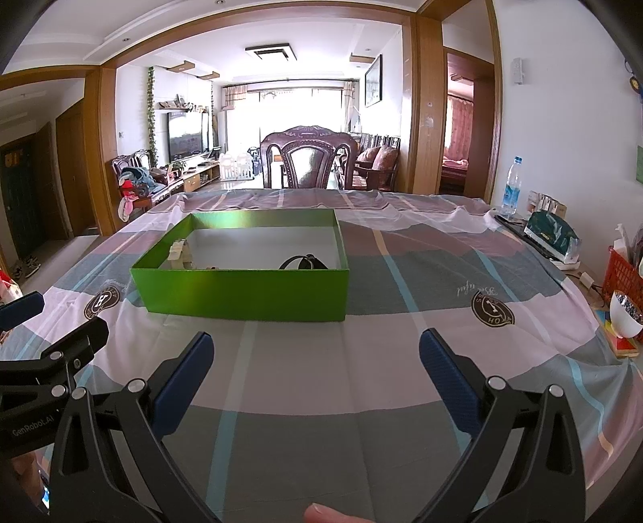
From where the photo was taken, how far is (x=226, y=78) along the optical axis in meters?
4.131

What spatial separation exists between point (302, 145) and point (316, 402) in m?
1.074

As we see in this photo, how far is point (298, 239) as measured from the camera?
44.2 centimetres

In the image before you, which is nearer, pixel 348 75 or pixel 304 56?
pixel 304 56

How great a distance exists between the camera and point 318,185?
3.638 feet

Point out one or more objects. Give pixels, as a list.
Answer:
- dark looped band [303,261]

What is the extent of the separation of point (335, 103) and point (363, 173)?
337.8 cm

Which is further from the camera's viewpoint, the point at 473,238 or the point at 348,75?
the point at 348,75

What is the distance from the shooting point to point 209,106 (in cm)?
442.3

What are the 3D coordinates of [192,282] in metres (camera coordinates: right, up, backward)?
(-0.144, -0.024, -0.258)

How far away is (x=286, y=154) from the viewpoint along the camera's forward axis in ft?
3.478

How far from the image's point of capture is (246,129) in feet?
16.612

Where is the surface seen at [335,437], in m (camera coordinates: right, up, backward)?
(0.014, -0.147, -0.168)

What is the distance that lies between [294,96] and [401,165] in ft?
12.865

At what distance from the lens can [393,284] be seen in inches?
14.22

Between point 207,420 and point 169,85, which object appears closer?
point 207,420

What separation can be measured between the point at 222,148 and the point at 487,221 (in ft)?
19.175

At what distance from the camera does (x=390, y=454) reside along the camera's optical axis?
0.150m
